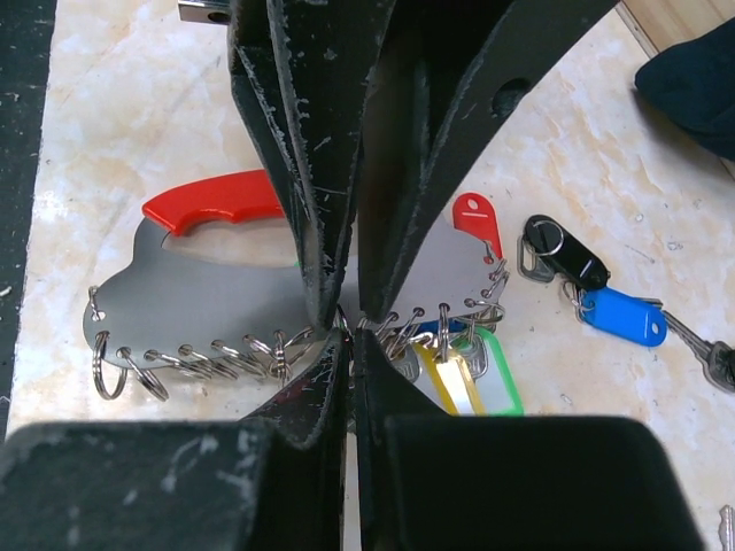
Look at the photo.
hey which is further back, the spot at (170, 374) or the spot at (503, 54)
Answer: spot at (170, 374)
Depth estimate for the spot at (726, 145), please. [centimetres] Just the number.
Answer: 23.6
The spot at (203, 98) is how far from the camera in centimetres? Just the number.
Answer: 20.6
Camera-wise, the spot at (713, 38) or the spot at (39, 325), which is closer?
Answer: spot at (39, 325)
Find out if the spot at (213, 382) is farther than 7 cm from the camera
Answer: yes
